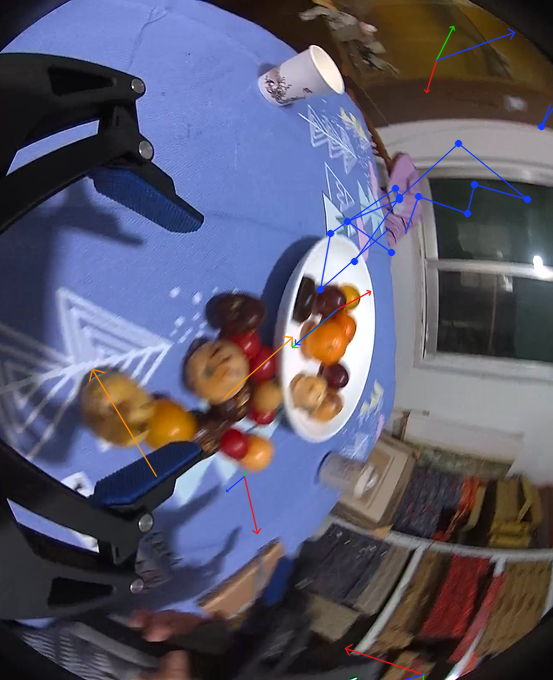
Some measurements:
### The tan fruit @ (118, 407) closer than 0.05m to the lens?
no

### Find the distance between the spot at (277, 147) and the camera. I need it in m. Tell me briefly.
0.24m from the camera.

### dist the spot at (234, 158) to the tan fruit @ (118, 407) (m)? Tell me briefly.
Somewhere around 0.22m.

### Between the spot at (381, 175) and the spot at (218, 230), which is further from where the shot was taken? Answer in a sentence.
The more distant is the spot at (381, 175).

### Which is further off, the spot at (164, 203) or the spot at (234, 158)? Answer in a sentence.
The spot at (234, 158) sits farther back.

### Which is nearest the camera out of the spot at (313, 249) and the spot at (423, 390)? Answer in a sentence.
The spot at (313, 249) is nearer.

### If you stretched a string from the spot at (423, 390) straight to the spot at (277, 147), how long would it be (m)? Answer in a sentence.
They're about 1.51m apart.

